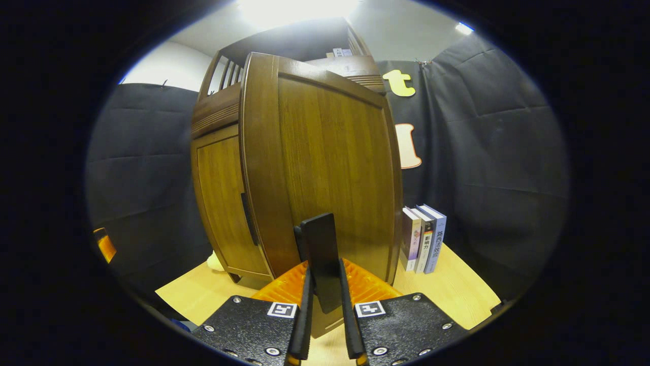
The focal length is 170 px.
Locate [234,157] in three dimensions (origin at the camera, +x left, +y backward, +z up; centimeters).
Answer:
(22.3, -34.5, 8.1)

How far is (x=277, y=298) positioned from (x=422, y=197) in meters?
1.066

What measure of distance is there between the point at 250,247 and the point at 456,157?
0.978 meters

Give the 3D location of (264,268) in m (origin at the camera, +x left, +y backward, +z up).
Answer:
(0.178, -0.390, -0.266)

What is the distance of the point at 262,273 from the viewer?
397 mm

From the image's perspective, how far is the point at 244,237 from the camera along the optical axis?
1.237 ft

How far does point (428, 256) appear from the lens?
0.425 m

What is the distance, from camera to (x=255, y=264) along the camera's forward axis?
393 millimetres

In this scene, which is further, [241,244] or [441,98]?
[441,98]

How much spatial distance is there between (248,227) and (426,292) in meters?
0.569

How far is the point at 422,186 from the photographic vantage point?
91.7 cm

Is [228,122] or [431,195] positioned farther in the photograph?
[431,195]

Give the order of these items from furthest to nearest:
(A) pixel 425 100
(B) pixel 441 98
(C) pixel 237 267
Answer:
(A) pixel 425 100 > (B) pixel 441 98 > (C) pixel 237 267

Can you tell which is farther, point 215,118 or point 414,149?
point 414,149

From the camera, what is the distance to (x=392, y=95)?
890 millimetres

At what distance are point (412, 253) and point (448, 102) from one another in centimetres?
91.7

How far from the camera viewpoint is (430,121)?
0.836 meters

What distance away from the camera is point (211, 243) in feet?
1.326

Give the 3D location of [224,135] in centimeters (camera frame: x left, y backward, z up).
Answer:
(26.3, -34.2, 14.9)

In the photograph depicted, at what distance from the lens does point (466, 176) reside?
569 millimetres

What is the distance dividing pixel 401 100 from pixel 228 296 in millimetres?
1474

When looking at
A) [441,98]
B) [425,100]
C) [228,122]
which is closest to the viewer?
[228,122]

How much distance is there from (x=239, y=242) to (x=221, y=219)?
0.086 meters
